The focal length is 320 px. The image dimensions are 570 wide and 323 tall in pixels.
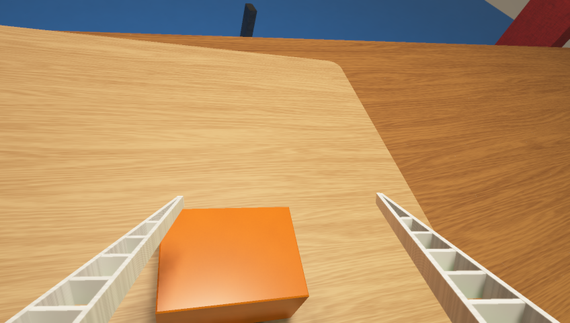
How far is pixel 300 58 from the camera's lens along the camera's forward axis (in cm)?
46.4

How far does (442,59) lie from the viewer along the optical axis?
0.600 m

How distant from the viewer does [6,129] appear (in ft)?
0.873

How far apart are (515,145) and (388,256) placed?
1.043 feet

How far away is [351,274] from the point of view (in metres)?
0.260

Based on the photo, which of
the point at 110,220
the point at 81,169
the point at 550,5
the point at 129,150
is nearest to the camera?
the point at 110,220

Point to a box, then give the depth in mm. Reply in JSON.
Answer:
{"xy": [230, 267], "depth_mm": 193}

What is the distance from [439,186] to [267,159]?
19.6 cm

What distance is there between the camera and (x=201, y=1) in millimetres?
2225

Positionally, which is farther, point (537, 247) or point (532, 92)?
point (532, 92)

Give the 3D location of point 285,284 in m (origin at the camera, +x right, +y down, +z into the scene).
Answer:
(0.000, 0.074, 0.195)

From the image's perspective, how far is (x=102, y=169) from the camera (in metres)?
0.264

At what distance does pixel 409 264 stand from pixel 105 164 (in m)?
0.272

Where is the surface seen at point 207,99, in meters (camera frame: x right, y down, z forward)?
(-0.085, -0.067, 0.354)

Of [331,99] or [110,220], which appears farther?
[331,99]

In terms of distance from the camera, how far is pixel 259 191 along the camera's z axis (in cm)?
29.1

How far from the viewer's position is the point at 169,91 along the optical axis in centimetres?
34.7

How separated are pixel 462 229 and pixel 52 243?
1.160 feet
